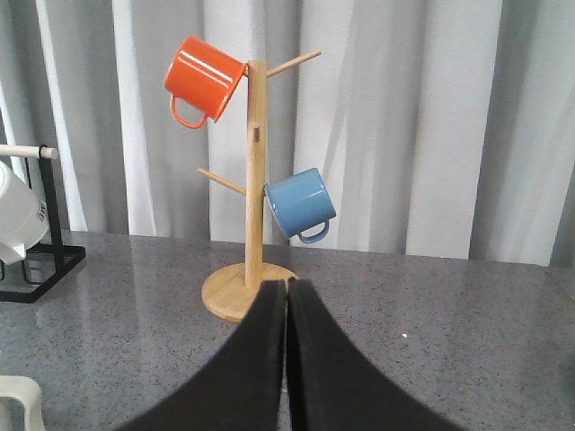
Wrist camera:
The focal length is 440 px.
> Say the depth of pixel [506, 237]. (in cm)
67 cm
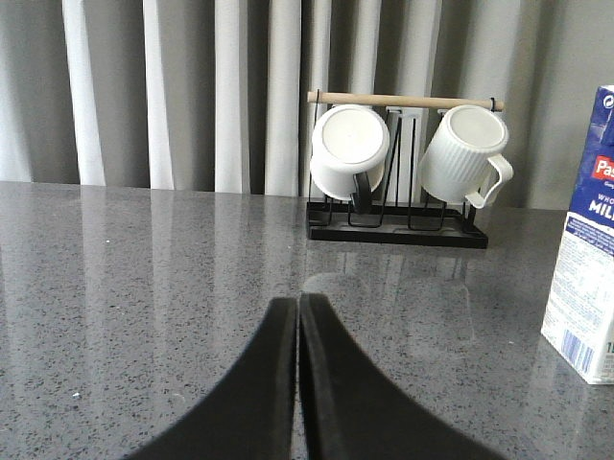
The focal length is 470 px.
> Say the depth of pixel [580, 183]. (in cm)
35 cm
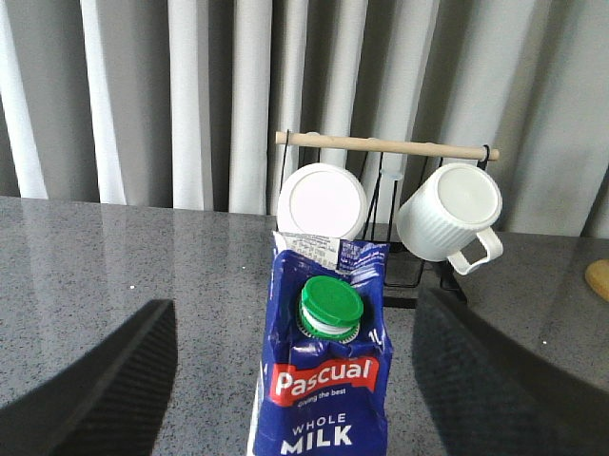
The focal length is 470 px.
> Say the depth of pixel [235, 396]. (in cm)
40 cm
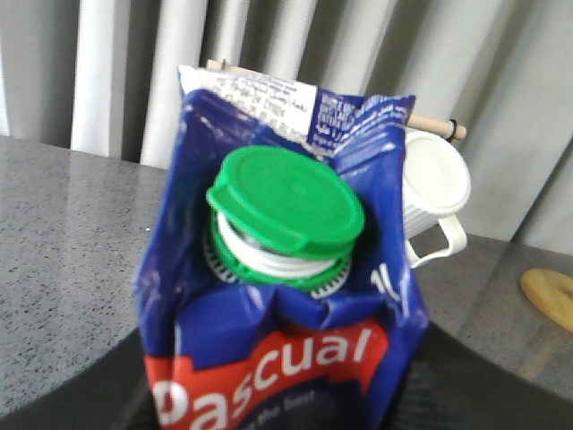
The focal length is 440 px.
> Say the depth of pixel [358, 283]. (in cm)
9 cm
